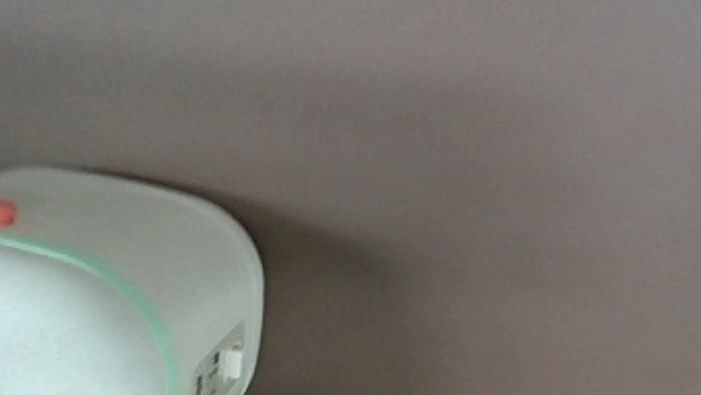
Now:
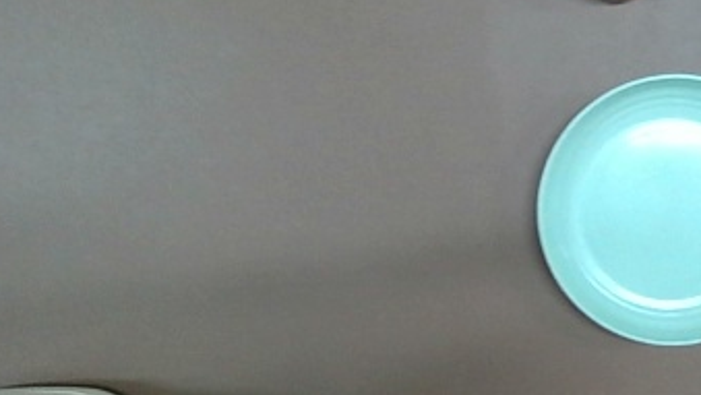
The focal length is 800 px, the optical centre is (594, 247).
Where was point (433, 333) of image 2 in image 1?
[627, 227]
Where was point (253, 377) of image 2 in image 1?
[396, 228]
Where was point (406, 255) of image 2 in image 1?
[622, 126]
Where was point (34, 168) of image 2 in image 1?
out of view
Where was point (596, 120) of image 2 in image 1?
out of view
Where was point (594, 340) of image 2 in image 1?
out of view
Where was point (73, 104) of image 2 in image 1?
out of view
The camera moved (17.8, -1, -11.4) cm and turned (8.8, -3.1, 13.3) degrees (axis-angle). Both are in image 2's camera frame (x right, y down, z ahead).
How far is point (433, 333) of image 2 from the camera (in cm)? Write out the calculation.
In image 1: (627, 227)
Lens distortion: small
Without the rotation = (627, 227) rotated by (-8.8, 3.1, -13.3) degrees = (679, 337)
Shift in x = 679 − 433 = 246 px
Pixels from centre = 679 − 594 = 85 px
Depth = (focal length × move right − pixels from centre × move ahead) ÷ shift = (800 × 17.8 − 85 × (-11.4)) ÷ 246 = (14240 − (-969)) ÷ 246 = 15209 ÷ 246 = 61.8 cm
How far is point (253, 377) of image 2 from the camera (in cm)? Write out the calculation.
In image 1: (396, 228)
Lens distortion: small
Without the rotation = (396, 228) rotated by (-8.8, 3.1, -13.3) degrees = (454, 391)
Shift in x = 454 − 253 = 201 px
Pixels from centre = 454 − 594 = -140 px
Depth = (focal length × move right − pixels from centre × move ahead) ÷ shift = (800 × 17.8 − (-140) × (-11.4)) ÷ 201 = (14240 − 1596) ÷ 201 = 12644 ÷ 201 = 62.9 cm
